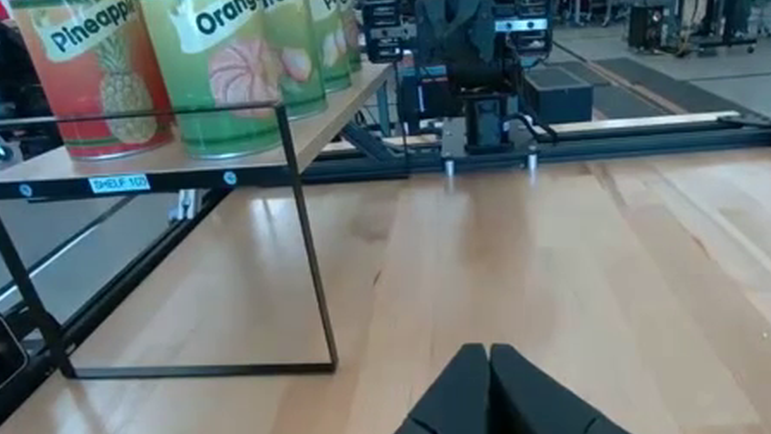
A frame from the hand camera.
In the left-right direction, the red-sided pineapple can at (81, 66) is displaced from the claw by 9 inches left.
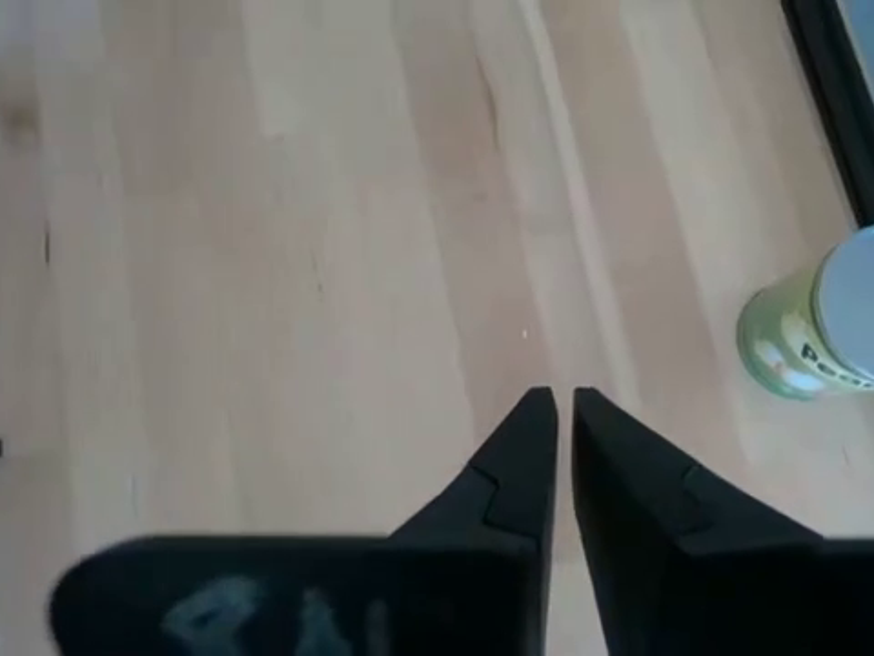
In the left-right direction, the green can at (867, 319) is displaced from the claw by 5 inches right.
